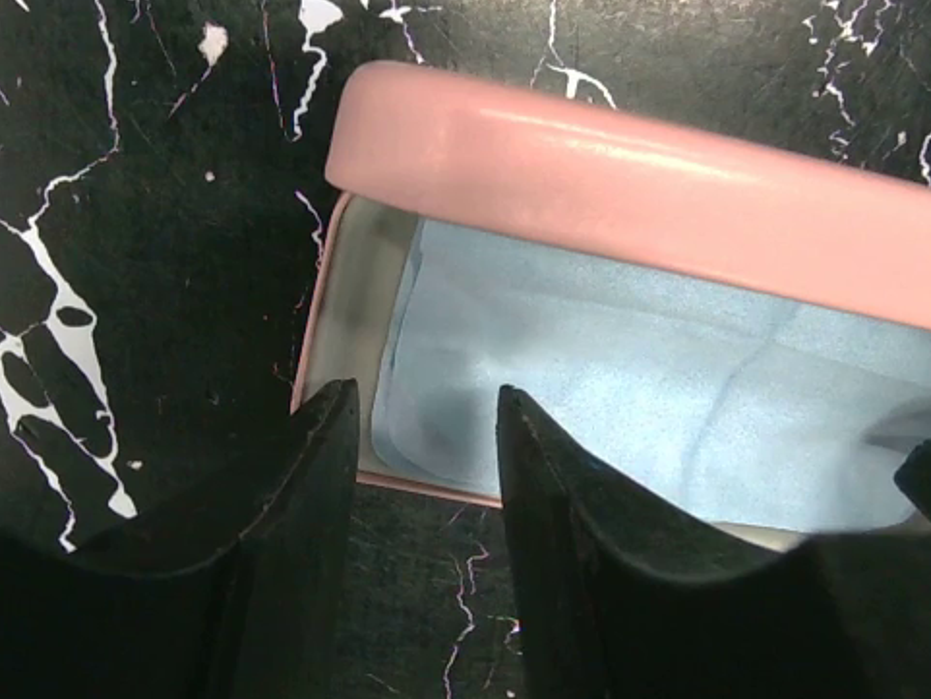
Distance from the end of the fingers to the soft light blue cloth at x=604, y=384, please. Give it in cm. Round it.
around 4 cm
